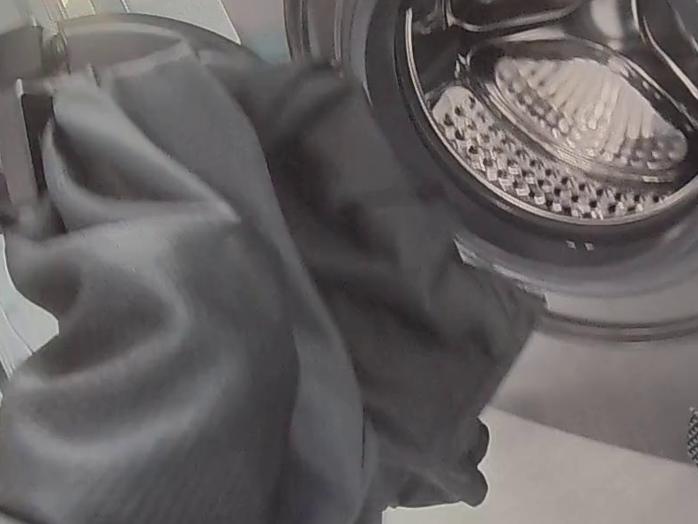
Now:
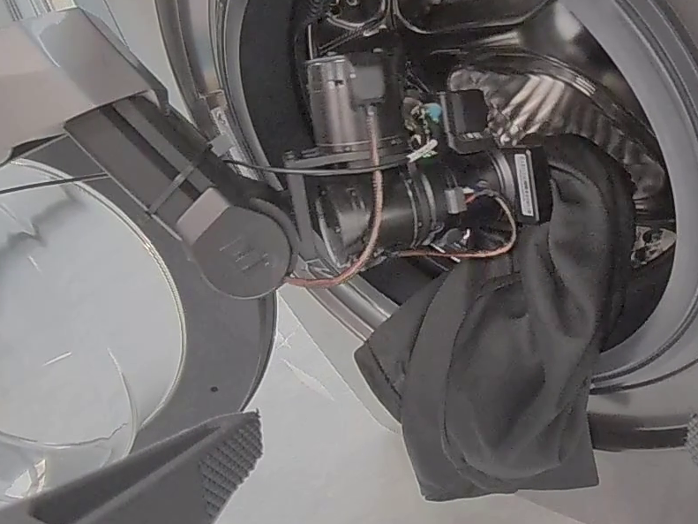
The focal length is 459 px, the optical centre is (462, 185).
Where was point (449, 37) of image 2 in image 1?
[496, 32]
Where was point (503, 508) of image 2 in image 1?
[560, 452]
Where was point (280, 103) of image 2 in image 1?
[385, 76]
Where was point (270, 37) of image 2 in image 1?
[386, 15]
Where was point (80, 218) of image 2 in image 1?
hidden
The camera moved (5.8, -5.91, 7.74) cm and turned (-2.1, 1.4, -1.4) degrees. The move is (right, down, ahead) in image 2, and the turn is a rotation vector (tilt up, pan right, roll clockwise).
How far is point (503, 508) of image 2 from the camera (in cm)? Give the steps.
Same point in image 1: (560, 452)
Lens distortion: too large to triangulate
Depth ≈ 49.6 cm
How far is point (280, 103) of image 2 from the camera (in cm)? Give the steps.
Same point in image 1: (385, 76)
Lens distortion: too large to triangulate
Depth ≈ 32.7 cm
